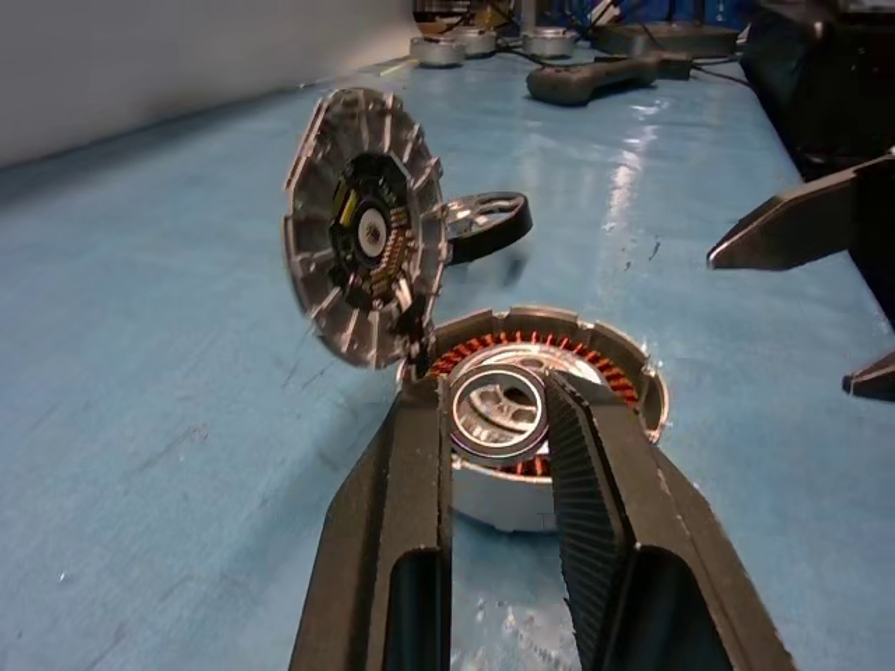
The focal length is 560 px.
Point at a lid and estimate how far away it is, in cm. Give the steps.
Location: (365, 234)
Edge pixels: (366, 90), (366, 366)
Size in pixels = 366 - 90 = 276 px
Actual size ≈ 8.9 cm
Depth = focal length · actual size / size in pixels = 560 · 8.9 / 276 = 18.1 cm
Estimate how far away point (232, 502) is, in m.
0.193
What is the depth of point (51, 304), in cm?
30.3
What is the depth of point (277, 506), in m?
0.191
